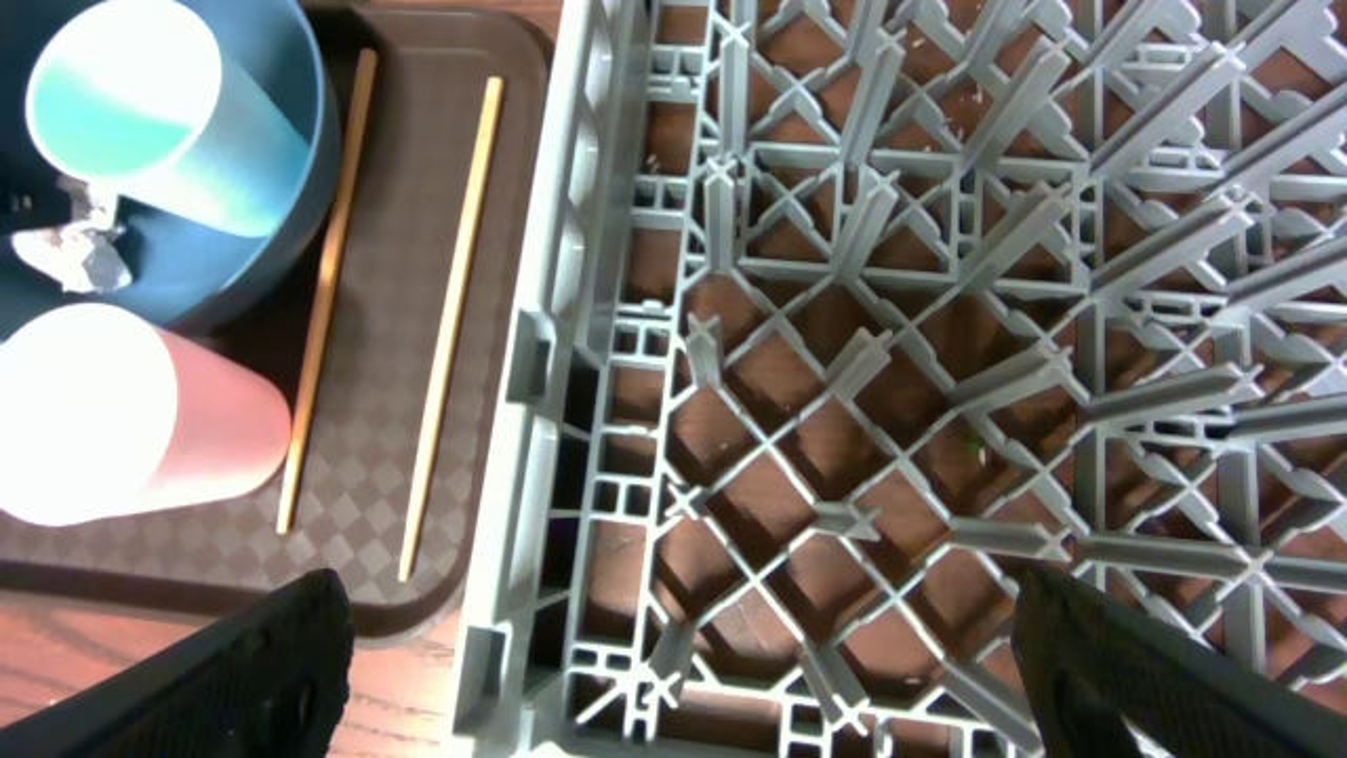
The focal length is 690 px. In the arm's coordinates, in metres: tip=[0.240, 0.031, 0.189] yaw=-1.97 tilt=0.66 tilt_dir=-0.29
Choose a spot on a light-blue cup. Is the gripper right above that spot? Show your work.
Light-blue cup: at (156, 123)
Going straight down, the gripper lands at: (711, 565)
Gap right in the image ≈ -0.232 m
Gap up in the image ≈ 0.182 m
Image right, in the arm's axes = (cos(yaw), sin(yaw)) = (cos(-1.97), sin(-1.97)) = (-0.389, -0.921)
Image up, in the arm's axes = (-sin(yaw), cos(yaw)) = (0.921, -0.389)
Move = gap right · image right + gap up · image up = -0.232 · (-0.389, -0.921) + 0.182 · (0.921, -0.389) = (0.258, 0.143) m
New position = tip + move = (0.240, 0.031) + (0.258, 0.143) = (0.498, 0.174) m
Distance to move = √(0.258² + 0.143²) = 0.295 m
Lined up (within 0.02 m)? 0.295 ≥ 0.02, so no
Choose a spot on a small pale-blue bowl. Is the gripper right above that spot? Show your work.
Small pale-blue bowl: at (203, 270)
Going straight down, the gripper lands at: (711, 565)
Gap right in the image ≈ -0.245 m
Gap up in the image ≈ 0.135 m
Image right, in the arm's axes = (cos(yaw), sin(yaw)) = (cos(-1.97), sin(-1.97)) = (-0.389, -0.921)
Image up, in the arm's axes = (-sin(yaw), cos(yaw)) = (0.921, -0.389)
Move = gap right · image right + gap up · image up = -0.245 · (-0.389, -0.921) + 0.135 · (0.921, -0.389) = (0.220, 0.173) m
New position = tip + move = (0.240, 0.031) + (0.220, 0.173) = (0.460, 0.204) m
Distance to move = √(0.220² + 0.173²) = 0.280 m
Lined up (within 0.02 m)? 0.280 ≥ 0.02, so no
